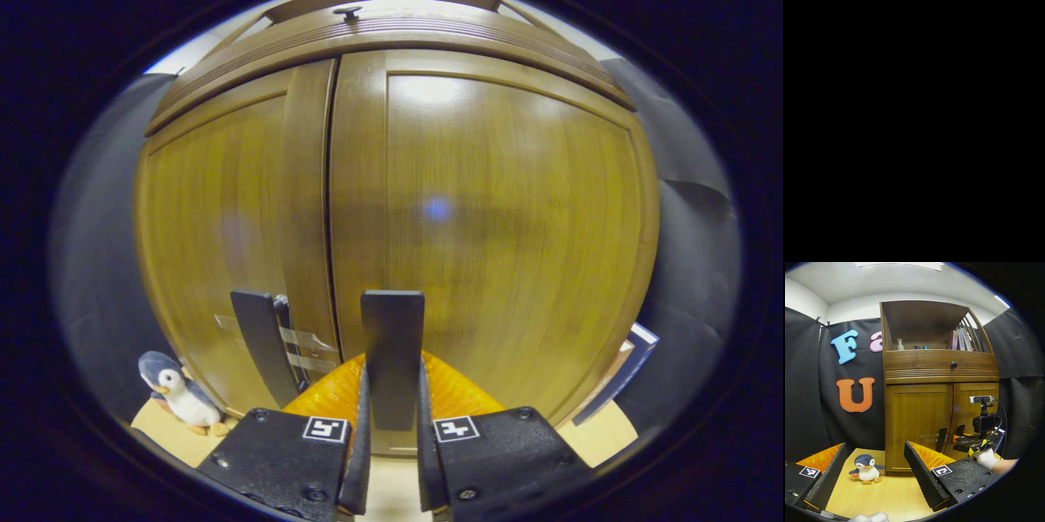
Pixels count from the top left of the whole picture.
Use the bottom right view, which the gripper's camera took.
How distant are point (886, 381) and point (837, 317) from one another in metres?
1.090

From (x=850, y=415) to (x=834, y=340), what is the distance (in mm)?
738

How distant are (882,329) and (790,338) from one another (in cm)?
62.8

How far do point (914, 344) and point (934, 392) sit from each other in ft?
1.721

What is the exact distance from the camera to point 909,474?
50.0cm

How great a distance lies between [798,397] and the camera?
431 mm

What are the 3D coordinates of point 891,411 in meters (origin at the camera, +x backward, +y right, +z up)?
(-0.427, -0.086, -0.085)

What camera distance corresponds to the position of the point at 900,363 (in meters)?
0.420

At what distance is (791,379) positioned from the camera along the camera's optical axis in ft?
1.249

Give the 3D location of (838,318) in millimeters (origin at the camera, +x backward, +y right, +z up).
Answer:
(-745, -678, 877)

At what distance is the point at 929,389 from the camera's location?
433 mm

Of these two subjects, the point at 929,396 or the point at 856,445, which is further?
the point at 856,445

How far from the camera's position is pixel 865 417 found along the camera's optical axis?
0.778m

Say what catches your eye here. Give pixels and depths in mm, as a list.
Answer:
- toy penguin (866,473): 386 mm
- shoe cabinet (940,370): 433 mm

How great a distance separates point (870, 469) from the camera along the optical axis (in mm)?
400

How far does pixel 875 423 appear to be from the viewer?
2.600 feet

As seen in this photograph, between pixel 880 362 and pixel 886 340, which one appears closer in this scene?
pixel 886 340

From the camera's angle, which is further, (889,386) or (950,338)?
(950,338)
